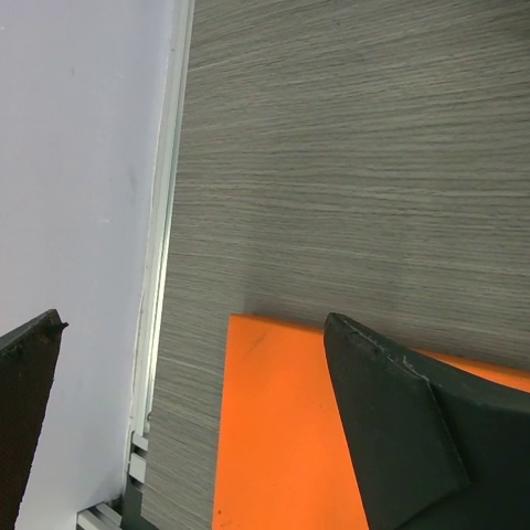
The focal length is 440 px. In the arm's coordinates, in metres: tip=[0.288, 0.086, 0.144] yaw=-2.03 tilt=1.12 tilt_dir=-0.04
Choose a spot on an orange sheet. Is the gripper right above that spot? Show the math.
Orange sheet: pixel (284, 466)
Spot straight below the gripper: (344, 314)
Offset right in the picture ≈ -0.032 m
Offset up in the picture ≈ -0.087 m
Picture right, in the arm's axes = (cos(yaw), sin(yaw)) = (cos(-2.03), sin(-2.03)) = (-0.443, -0.896)
Picture up, in the arm's axes = (-sin(yaw), cos(yaw)) = (0.896, -0.443)
Move = offset right · picture right + offset up · picture up = -0.032 · (-0.443, -0.896) + (-0.087) · (0.896, -0.443) = (-0.064, 0.067) m
Goal = tip + move = (0.288, 0.086) + (-0.064, 0.067) = (0.224, 0.153) m
Length of the move = √((-0.064)² + 0.067²) = 0.093 m
Lined up (within 0.02 m)? 0.093 ≥ 0.02, so no
